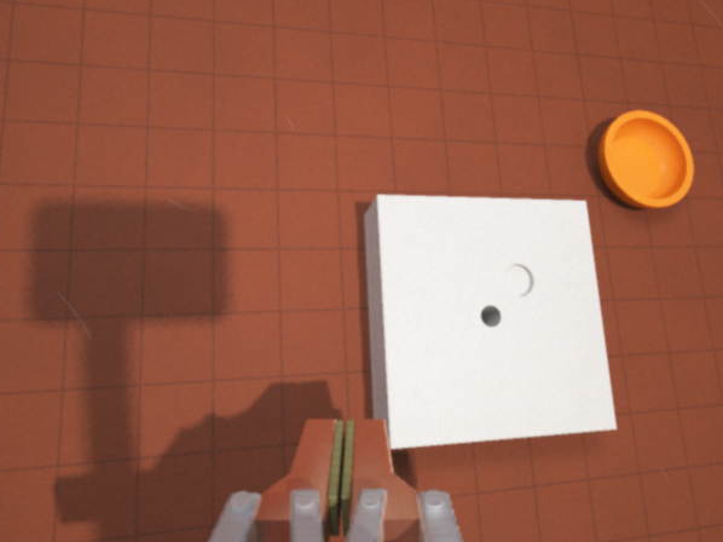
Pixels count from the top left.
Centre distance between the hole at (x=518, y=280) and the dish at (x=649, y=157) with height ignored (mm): 106mm
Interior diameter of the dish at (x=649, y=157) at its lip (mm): 43mm
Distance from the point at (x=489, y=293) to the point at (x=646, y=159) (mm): 131mm
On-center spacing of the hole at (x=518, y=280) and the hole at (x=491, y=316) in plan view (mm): 20mm
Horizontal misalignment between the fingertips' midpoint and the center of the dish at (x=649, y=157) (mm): 198mm
